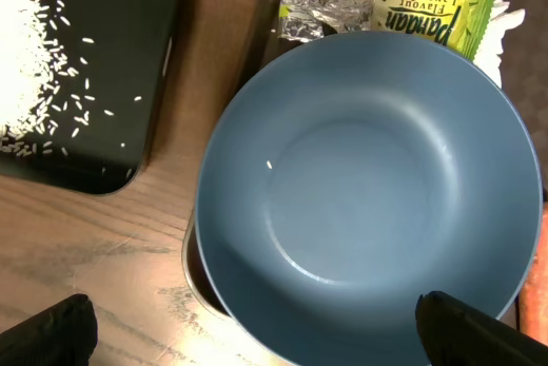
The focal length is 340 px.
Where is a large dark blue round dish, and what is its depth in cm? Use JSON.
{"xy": [370, 199], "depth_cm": 24.2}
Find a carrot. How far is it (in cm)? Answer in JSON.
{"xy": [543, 291], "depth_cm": 23.1}
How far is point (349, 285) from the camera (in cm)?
24.5
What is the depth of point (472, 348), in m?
0.070
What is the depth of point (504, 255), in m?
0.209
